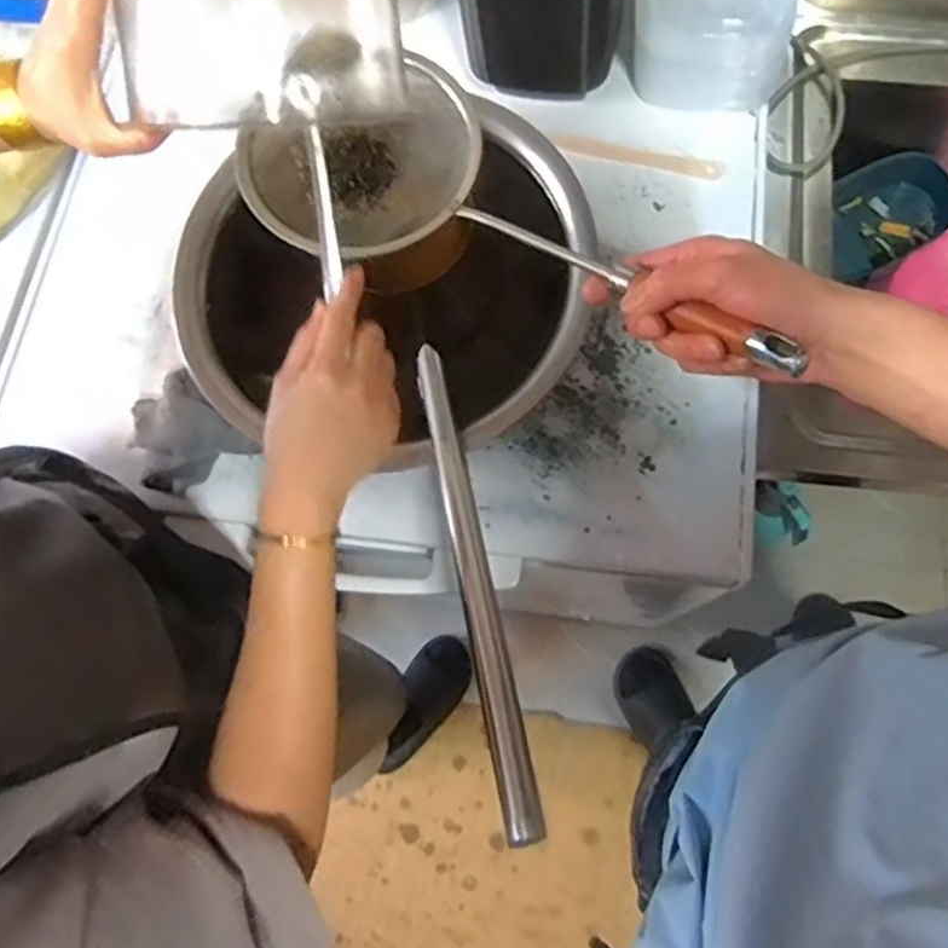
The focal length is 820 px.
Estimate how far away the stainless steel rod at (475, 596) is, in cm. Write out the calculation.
Edge pixels: (431, 347), (529, 846)
True size ≈ 33.1 cm
Size in pixels = √((529 - 431)² + (846 - 347)²) = 509 px
Distance = focal length × true size / size in pixels = 820 × 33.1 / 509 = 53.3 cm
